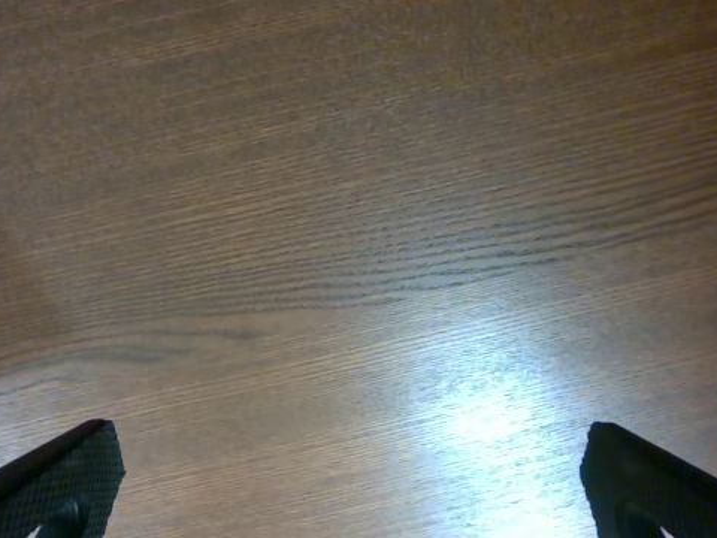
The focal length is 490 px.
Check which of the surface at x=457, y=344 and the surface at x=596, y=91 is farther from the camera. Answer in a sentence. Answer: Of the surface at x=457, y=344 and the surface at x=596, y=91, the one with the larger depth is the surface at x=457, y=344.
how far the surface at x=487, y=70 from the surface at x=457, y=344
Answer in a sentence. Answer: The Euclidean distance from the surface at x=487, y=70 to the surface at x=457, y=344 measures 13.3 cm.
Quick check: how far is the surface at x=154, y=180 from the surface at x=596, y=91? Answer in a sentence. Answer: The real-world distance between the surface at x=154, y=180 and the surface at x=596, y=91 is approximately 20.4 cm.
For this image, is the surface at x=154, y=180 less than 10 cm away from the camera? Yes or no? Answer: No
